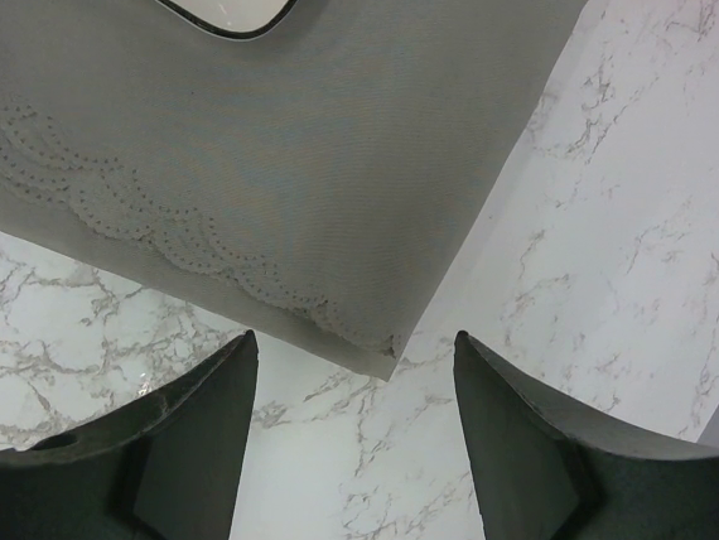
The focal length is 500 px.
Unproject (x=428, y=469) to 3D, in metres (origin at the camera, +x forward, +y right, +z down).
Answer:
(0.270, 0.038, 0.111)

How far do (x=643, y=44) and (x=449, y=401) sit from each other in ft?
0.721

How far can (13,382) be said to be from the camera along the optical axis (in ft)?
0.655

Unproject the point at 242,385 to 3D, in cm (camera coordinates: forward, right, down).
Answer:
(13.3, -3.1, 3.1)

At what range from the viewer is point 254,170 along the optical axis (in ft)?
0.675

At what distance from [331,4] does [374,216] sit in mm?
90

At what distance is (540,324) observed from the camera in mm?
276

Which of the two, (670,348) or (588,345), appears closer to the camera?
(588,345)

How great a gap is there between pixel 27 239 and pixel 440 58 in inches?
7.23

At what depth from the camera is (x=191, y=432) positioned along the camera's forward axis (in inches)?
3.60

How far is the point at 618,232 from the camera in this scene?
28.2cm

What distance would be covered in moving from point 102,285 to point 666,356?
0.326m

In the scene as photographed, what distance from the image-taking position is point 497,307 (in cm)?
26.5

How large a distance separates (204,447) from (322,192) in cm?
13.5

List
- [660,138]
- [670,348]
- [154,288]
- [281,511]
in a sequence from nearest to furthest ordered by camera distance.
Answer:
[154,288], [281,511], [660,138], [670,348]

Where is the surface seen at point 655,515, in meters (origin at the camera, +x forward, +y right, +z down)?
(0.052, 0.032, 0.026)

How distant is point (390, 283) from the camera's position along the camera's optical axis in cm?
21.1

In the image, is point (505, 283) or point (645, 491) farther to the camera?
point (505, 283)

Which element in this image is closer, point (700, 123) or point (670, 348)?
point (700, 123)

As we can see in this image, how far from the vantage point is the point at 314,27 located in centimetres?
20.6

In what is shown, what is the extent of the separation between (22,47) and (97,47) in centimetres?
2.4

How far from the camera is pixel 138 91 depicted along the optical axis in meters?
0.189

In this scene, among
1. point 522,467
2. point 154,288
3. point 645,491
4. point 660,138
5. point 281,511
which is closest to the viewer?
point 645,491
